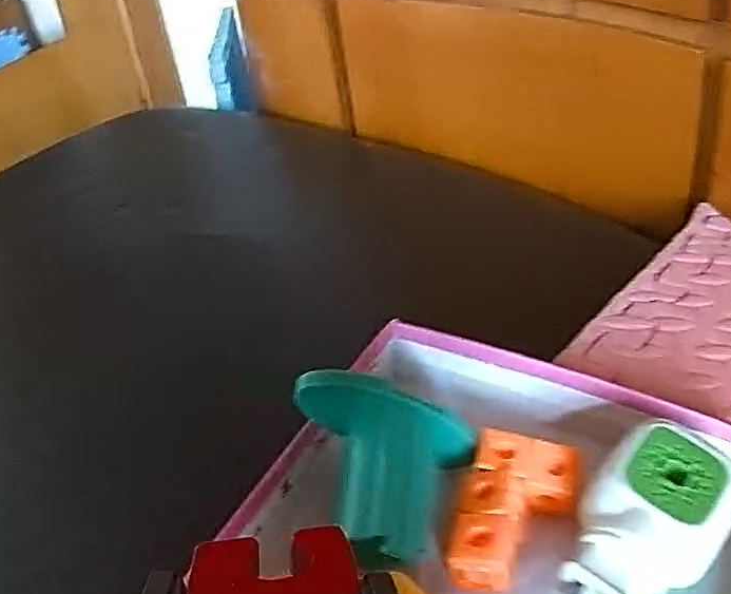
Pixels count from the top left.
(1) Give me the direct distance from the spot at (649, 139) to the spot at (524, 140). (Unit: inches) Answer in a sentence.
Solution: The distance from the spot at (649, 139) to the spot at (524, 140) is 4.7 inches.
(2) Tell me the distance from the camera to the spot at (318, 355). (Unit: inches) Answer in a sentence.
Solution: The estimated depth of the spot at (318, 355) from the camera is 14.6 inches.
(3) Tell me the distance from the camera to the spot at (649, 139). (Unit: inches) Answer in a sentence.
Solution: The spot at (649, 139) sits 18.1 inches from the camera.
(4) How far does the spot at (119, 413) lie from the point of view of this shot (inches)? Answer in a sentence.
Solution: The distance from the camera to the spot at (119, 413) comes out to 13.6 inches.
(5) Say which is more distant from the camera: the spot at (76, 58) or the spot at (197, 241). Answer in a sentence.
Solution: Of the two, the spot at (76, 58) and the spot at (197, 241), the farther is the spot at (76, 58).
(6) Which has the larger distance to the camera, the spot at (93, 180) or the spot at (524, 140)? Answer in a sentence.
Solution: Of the spot at (93, 180) and the spot at (524, 140), the camera is farther from the spot at (93, 180).
